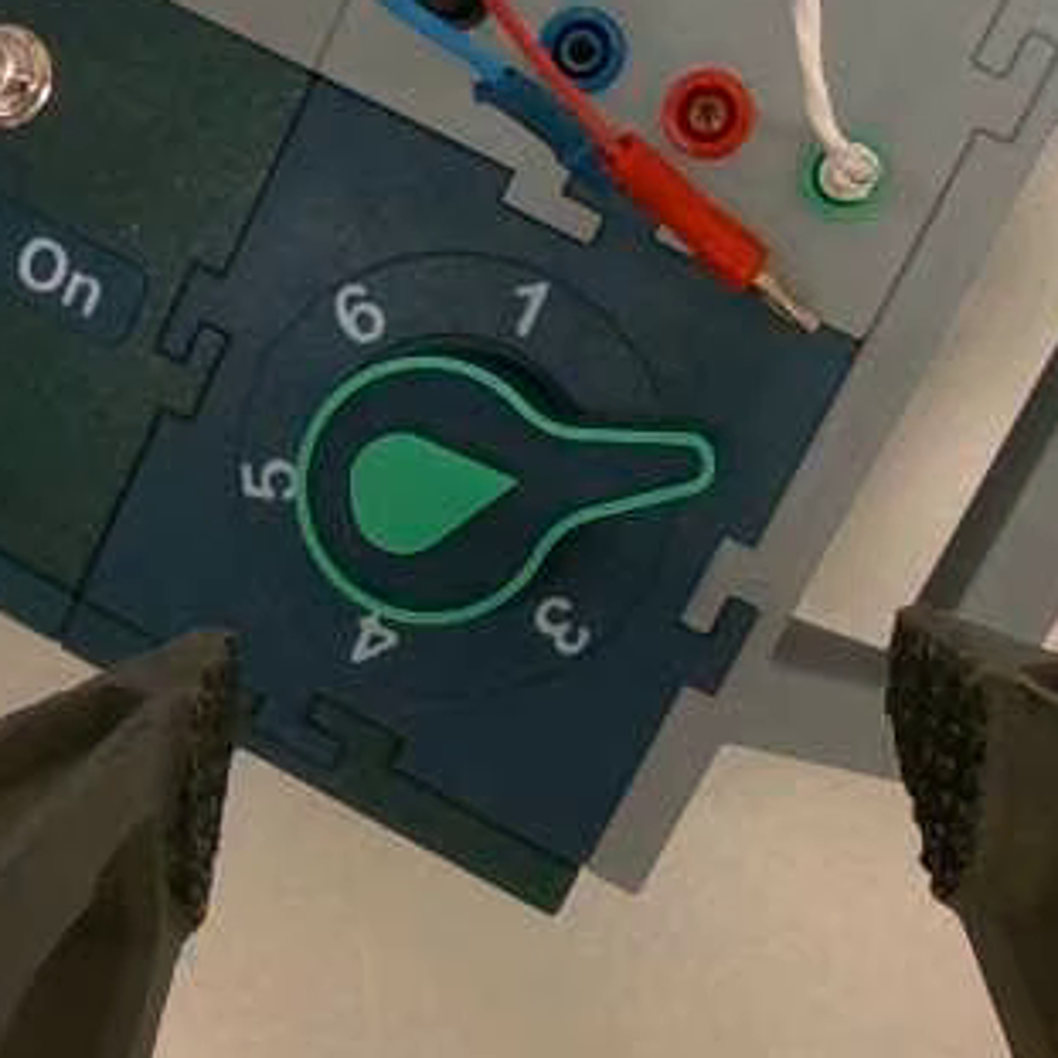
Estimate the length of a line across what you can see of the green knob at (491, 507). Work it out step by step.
Physical size ≈ 3.5 cm
Endpoints: (454, 624), (526, 400)
Size in pixels = √((526 − 454)² + (624 − 400)²) = 235 px
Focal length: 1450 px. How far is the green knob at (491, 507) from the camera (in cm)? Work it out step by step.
Distance from the camera = focal length × physical size ÷ size in pixels = 1450 × 3.5 ÷ 235 = 21.6 cm
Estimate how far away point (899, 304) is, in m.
0.222
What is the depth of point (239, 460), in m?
0.241
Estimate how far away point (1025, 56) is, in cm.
21.5
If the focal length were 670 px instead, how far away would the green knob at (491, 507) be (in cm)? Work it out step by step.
Distance from the camera = focal length × physical size ÷ size in pixels = 670 × 3.5 ÷ 235 = 10.0 cm
